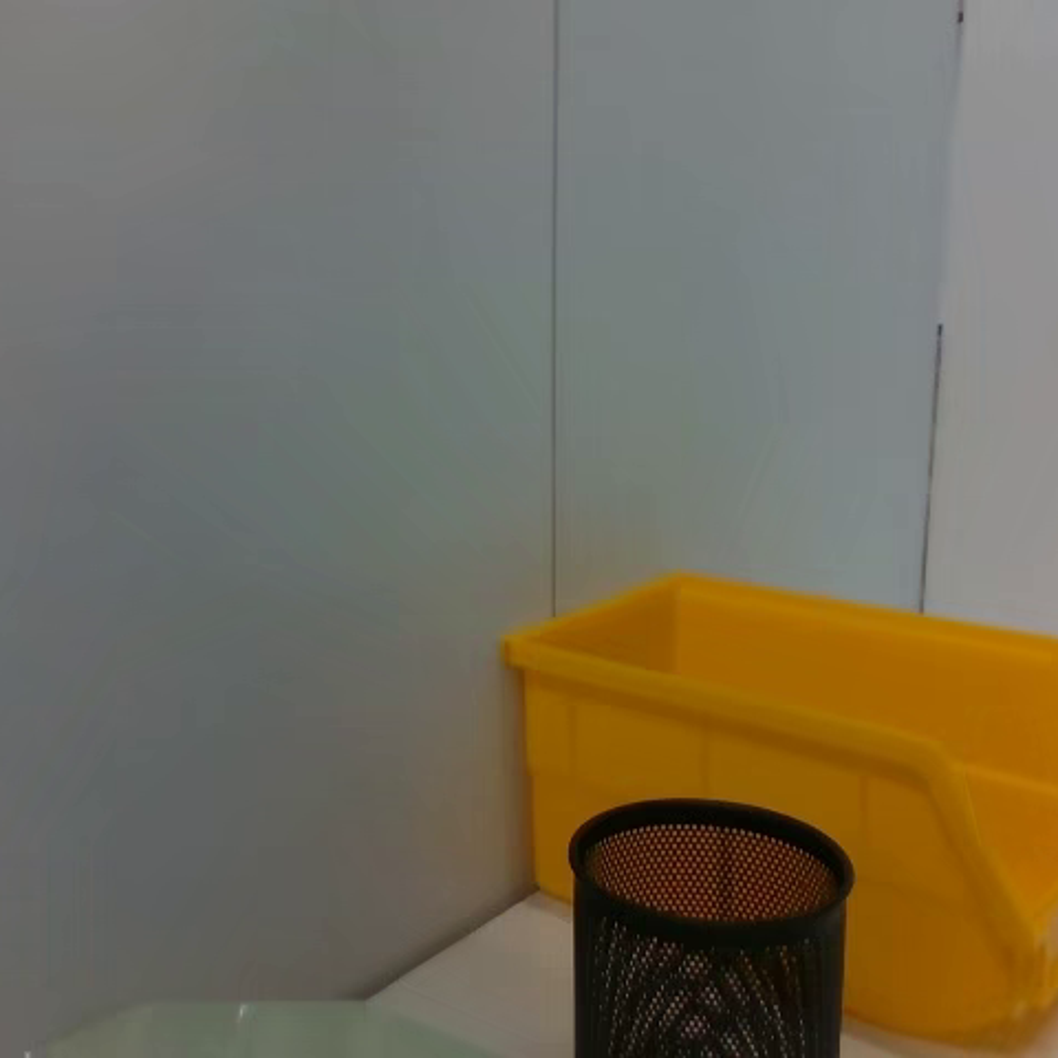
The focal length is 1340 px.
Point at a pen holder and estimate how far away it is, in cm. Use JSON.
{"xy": [715, 935], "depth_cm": 36.6}
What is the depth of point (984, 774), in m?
0.564
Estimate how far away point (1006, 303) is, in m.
0.823
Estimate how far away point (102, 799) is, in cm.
42.4
